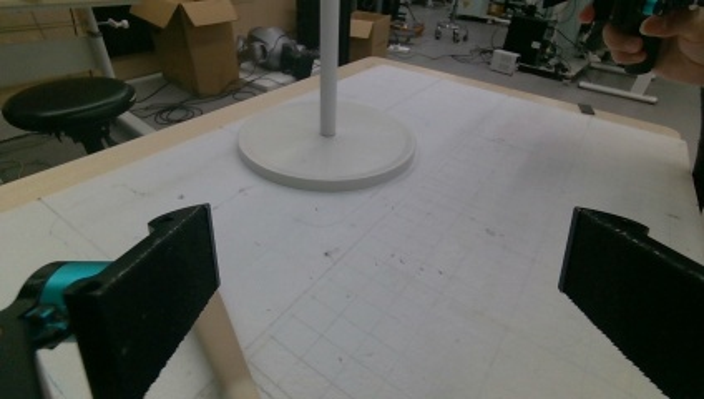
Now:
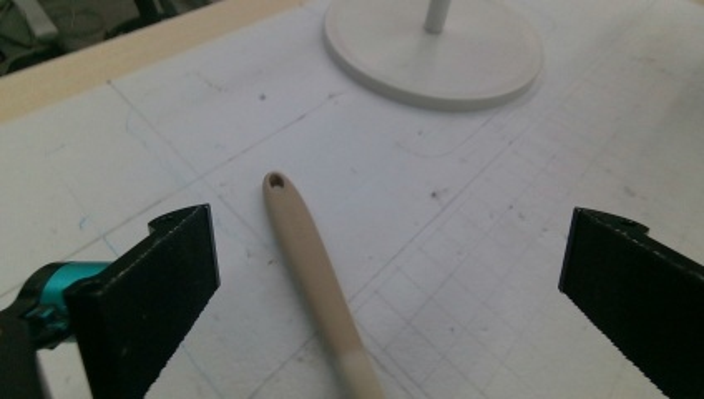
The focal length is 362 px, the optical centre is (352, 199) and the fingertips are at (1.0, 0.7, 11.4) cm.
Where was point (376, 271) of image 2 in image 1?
[272, 320]
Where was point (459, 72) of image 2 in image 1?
[347, 161]
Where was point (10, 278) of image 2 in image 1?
out of view
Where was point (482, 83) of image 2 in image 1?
[366, 167]
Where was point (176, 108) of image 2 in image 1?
[101, 213]
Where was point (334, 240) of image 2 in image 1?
[236, 300]
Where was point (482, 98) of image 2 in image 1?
[368, 177]
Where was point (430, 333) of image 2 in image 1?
[320, 365]
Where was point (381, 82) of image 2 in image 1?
[283, 175]
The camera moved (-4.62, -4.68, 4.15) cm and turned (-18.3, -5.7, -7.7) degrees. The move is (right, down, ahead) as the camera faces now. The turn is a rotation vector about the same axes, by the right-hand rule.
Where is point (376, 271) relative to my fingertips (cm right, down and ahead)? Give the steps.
In image 1: (272, 320)
Lens distortion: small
Corrected for the turn = (272, 320) rotated by (18.3, 5.7, 7.7) degrees = (305, 191)
Shift in y = 191 - 271 = -80 px
Pixels from centre = 191 - 199 = -8 px
Depth = (focal length · move down - pixels from centre · move ahead) / shift = (362 · (-4.68) - (-8) · 4.15) / (-80) = (-1694.16 - (-33.2)) / (-80) = -1660.96 / (-80) = 20.8 cm
Right of the camera = (x - centre x) · depth / focal length = (376 - 352) · 20.8 / 362 = 1.4 cm
Down from the camera = (y - centre y) · depth / focal length = (271 - 199) · 20.8 / 362 = 4.1 cm
Offset = (right, down, depth) - fingertips = (1.4, 4.1, 20.8) - (1.0, 0.7, 11.4) = (0.4, 3.4, 9.4) cm
Is that point where the fingertips would close? no
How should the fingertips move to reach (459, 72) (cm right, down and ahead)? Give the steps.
In image 1: (347, 161)
Lens distortion: small
Corrected for the turn = (347, 161) rotated by (18.3, 5.7, 7.7) degrees = (398, 38)
Shift in x = 398 - 459 = -61 px
Pixels from centre = 398 - 352 = 46 px
Depth = (focal length · move right - pixels from centre · move ahead) / shift = (362 · (-4.62) - 46 · 4.15) / (-61) = (-1672.44 - 190.9) / (-61) = -1863.34 / (-61) = 30.5 cm
Right of the camera = (x - centre x) · depth / focal length = (459 - 352) · 30.5 / 362 = 9.0 cm
Down from the camera = (y - centre y) · depth / focal length = (72 - 199) · 30.5 / 362 = -10.7 cm
Offset = (right, down, depth) - fingertips = (9.0, -10.7, 30.5) - (1.0, 0.7, 11.4) = (8.0, -11.4, 19.1) cm
Is that point where the fingertips would close? no
